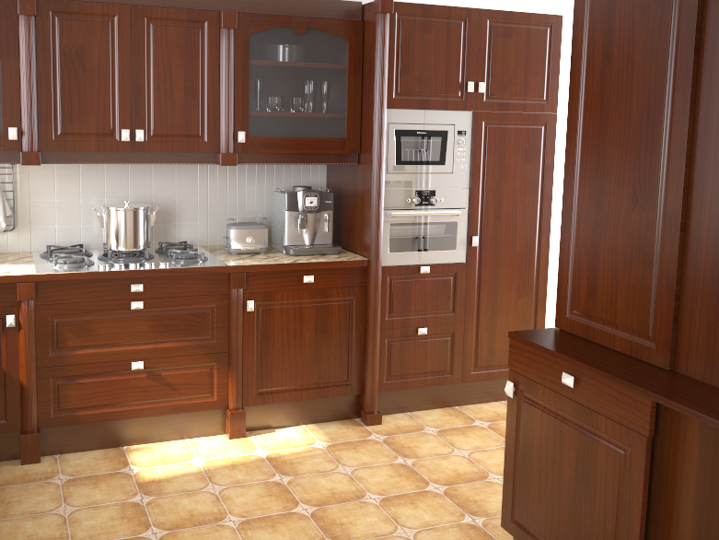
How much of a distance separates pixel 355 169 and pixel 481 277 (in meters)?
0.86

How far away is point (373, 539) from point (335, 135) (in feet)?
6.16

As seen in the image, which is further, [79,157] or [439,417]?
[439,417]

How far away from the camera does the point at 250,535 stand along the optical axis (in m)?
2.91

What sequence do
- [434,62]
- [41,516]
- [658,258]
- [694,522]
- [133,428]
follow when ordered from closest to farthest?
[694,522] < [658,258] < [41,516] < [133,428] < [434,62]

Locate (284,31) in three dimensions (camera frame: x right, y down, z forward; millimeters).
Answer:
(-344, -1101, 3706)

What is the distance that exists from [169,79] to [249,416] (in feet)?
5.24

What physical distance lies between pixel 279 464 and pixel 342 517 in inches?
20.7

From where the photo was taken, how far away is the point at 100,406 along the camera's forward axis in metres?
3.55

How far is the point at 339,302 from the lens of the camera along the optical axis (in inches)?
155

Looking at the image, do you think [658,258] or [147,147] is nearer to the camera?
[658,258]

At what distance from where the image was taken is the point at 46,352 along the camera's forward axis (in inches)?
134

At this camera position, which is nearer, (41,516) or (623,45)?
(623,45)

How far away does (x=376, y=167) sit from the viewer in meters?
3.80

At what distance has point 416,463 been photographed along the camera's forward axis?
3579mm

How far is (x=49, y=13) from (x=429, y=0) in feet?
6.88

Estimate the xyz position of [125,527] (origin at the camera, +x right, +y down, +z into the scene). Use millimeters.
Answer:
(-840, 922, 2934)

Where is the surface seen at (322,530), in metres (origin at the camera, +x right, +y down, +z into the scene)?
(-0.13, 0.93, 2.97)

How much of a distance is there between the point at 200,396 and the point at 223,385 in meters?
0.11

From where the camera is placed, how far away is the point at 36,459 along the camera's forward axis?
3.43 m

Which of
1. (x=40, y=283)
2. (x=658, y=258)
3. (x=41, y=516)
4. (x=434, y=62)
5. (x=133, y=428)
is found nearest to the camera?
(x=658, y=258)

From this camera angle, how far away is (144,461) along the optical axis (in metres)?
3.50

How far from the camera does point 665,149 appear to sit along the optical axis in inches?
88.4
